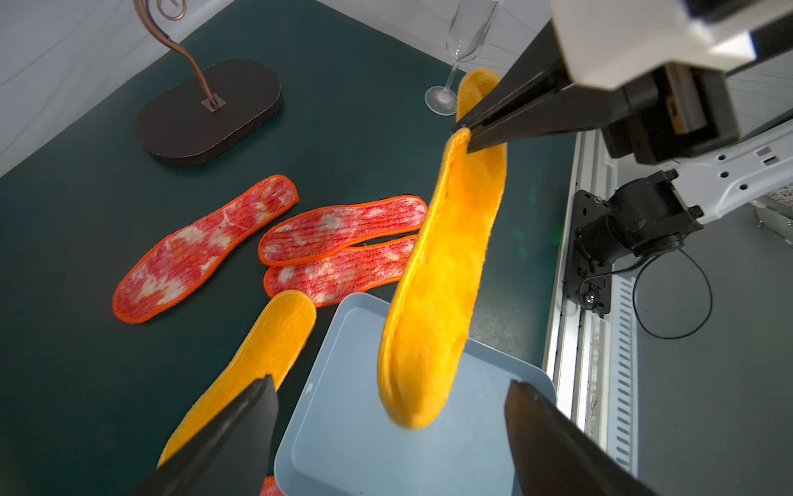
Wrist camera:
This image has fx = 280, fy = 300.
Does aligning the hand with the red insole near (309, 236) involve moving right? Answer in JSON.

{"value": false}

How far apart sideways are the gripper tips and the crosswise yellow insole near (425, 331), and in what direction, in inches? Answer in JSON. Positive means right.

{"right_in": 0.7}

Find: distance between gripper tips and the red-and-white insole near (186, 257). Answer in inches. Answer in JSON.

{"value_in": 13.8}

